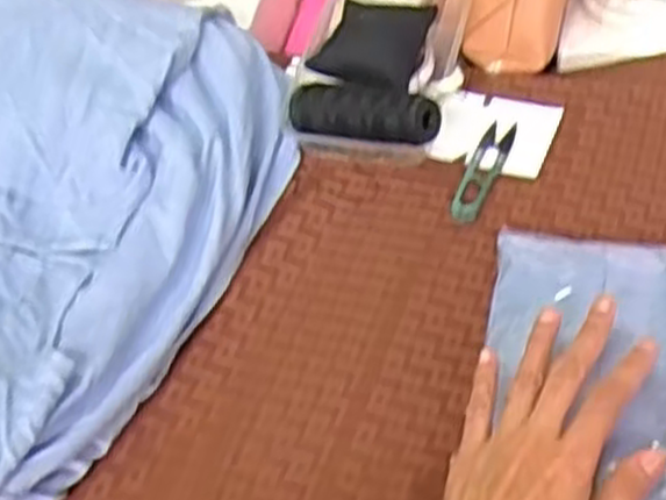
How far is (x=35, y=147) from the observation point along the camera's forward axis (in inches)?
25.94

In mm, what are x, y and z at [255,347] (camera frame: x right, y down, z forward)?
(-49, 63, 601)

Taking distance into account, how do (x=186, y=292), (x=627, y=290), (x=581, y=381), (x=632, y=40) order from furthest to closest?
(x=632, y=40), (x=186, y=292), (x=627, y=290), (x=581, y=381)

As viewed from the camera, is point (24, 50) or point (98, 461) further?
point (24, 50)

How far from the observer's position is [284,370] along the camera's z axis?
0.588 m

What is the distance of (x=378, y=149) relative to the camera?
0.703 metres

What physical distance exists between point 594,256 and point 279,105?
0.278m

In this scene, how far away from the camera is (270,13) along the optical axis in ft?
2.991

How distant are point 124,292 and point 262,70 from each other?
0.764 feet

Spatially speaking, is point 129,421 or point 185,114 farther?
point 185,114

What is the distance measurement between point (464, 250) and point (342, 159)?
0.131 m

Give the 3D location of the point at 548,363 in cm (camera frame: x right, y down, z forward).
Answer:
(11.7, 6.2, 48.9)

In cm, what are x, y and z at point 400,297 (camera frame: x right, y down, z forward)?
(4.5, 3.1, 61.2)

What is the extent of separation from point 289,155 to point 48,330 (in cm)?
22.2

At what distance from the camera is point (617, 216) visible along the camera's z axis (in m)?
0.625

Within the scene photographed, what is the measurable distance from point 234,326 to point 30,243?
0.145 metres

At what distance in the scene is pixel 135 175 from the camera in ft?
2.121

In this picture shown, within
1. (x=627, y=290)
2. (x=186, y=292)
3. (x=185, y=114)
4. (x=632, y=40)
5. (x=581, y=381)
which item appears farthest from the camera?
(x=632, y=40)

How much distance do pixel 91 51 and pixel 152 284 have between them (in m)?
0.198

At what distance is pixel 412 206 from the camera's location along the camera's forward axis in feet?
2.181

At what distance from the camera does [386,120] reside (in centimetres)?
64.2

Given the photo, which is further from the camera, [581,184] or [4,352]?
[581,184]

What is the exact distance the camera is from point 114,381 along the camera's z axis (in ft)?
1.817
